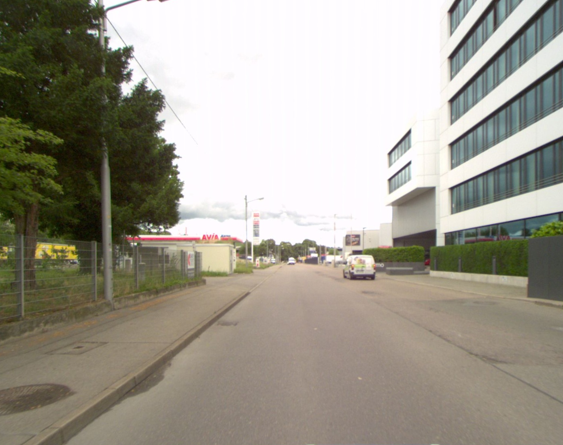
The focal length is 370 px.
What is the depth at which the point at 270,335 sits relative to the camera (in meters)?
8.01

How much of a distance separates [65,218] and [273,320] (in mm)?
10361

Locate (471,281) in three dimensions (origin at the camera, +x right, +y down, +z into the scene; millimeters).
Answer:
(11295, 3463, 20610)

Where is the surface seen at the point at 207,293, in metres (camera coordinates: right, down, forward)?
(-3.14, 3.12, 16.14)

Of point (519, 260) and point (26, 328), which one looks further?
point (519, 260)

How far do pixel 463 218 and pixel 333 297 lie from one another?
1721cm

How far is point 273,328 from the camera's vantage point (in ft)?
29.3

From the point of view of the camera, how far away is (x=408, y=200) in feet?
147

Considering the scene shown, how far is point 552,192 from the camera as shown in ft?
56.5

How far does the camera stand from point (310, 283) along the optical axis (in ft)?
76.6

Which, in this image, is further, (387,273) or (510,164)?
(387,273)

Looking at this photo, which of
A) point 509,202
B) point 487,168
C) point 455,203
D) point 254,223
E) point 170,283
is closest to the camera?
point 170,283

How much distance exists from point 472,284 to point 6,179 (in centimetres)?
1908

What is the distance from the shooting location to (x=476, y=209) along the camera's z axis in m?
24.6

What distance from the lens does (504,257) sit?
17389 millimetres

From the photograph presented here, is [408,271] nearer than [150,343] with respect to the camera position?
No

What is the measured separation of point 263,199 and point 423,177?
1693 centimetres

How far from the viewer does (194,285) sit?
1775cm

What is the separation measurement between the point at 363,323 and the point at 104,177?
886cm

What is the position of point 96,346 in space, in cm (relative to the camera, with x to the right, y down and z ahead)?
(-334, 229, 685)

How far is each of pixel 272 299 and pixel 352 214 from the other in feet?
118

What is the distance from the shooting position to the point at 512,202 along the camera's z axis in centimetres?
2054

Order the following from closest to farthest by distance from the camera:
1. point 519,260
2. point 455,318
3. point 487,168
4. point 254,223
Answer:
point 455,318
point 519,260
point 487,168
point 254,223
